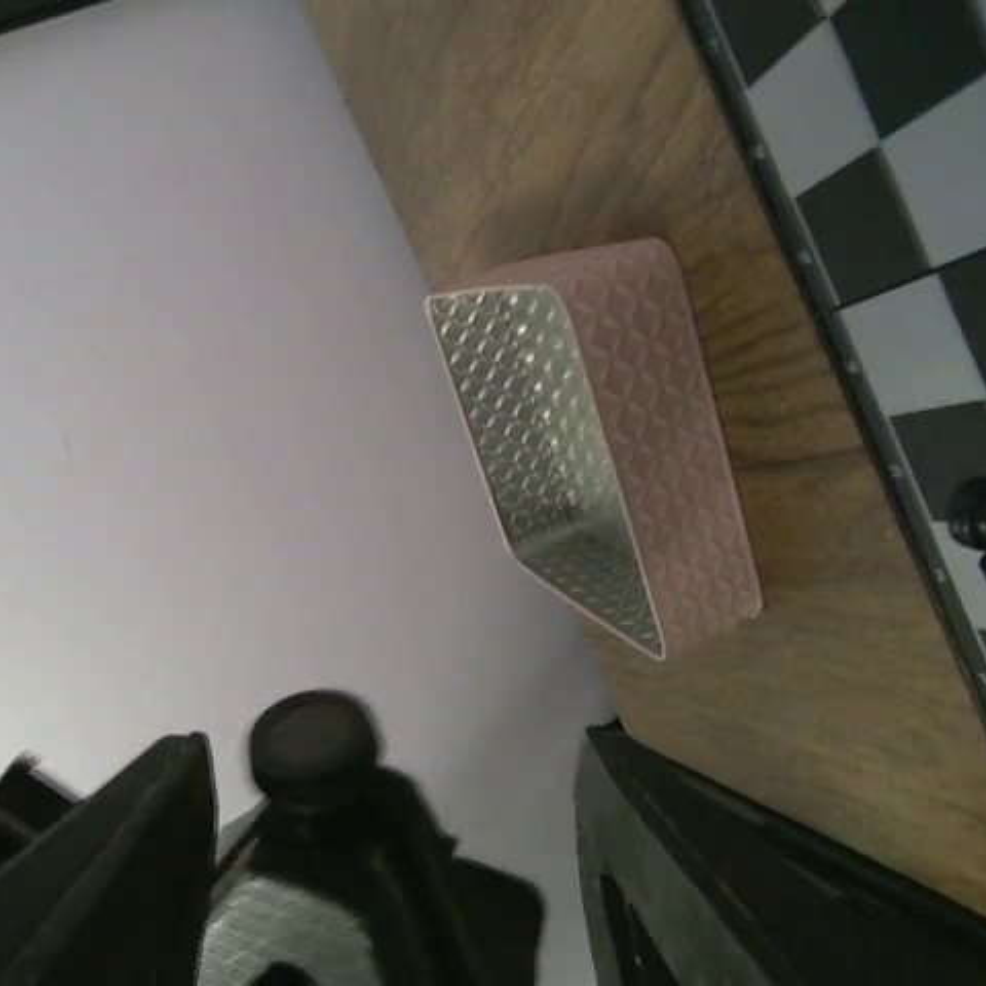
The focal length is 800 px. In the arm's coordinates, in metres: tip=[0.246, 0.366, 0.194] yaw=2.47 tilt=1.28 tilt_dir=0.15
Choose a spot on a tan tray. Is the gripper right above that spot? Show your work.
Tan tray: pixel (553, 442)
Spot straight below the gripper: (395, 782)
Error right in the picture ~ -0.143 m (measured parallel to the ground, though from here the point appears right of the landing spot)
Error up in the picture ~ -0.346 m (measured parallel to the ground, though from here the point appears above the landing spot)
Picture right, in the arm's axes = (cos(yaw), sin(yaw)) = (cos(2.47), sin(2.47)) = (-0.783, 0.622)
Picture up, in the arm's axes = (-sin(yaw), cos(yaw)) = (-0.622, -0.783)
Move = error right * picture right + error up * picture up = -0.143 * (-0.783, 0.622) + (-0.346) * (-0.622, -0.783) = (0.327, 0.182) m
Target = tip + move = (0.246, 0.366) + (0.327, 0.182) = (0.573, 0.548) m
Distance to move = sqrt(0.327**2 + 0.182**2) = 0.374 m
Lined up (within 0.02 m)? 0.374 >= 0.02, so no
